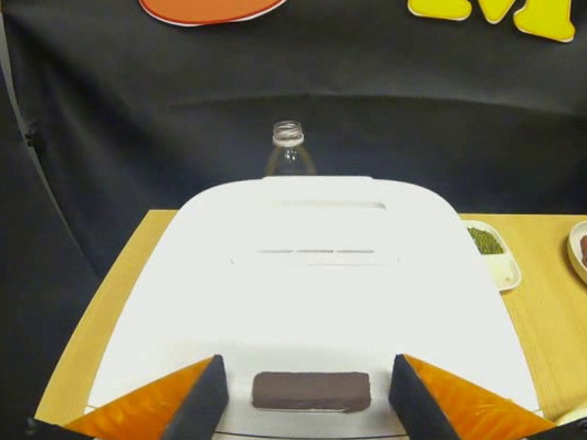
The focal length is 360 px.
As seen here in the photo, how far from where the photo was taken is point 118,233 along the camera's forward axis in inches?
28.80

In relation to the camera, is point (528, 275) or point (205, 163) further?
point (205, 163)

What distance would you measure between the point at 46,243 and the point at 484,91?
938 mm

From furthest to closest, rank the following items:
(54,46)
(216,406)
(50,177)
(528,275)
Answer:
(50,177) > (54,46) > (528,275) > (216,406)

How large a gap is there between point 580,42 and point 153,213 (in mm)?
883

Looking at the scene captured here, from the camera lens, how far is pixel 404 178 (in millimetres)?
645

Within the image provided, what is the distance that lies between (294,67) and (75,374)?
579mm

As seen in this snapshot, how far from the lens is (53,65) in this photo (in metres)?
0.476

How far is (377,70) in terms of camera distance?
520 millimetres

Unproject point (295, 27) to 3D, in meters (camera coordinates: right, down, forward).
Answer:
(-0.003, -0.346, 0.480)

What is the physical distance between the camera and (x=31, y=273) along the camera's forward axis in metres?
0.594

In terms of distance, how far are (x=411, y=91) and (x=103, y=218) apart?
688 mm

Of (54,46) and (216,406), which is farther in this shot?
(54,46)

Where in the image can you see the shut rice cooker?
(308, 287)

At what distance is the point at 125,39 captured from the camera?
47.3 centimetres

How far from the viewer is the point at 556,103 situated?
1.656 ft

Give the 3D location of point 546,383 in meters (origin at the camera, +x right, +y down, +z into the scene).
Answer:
(0.263, 0.197, 0.262)

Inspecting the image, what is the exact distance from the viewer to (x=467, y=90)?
0.523m
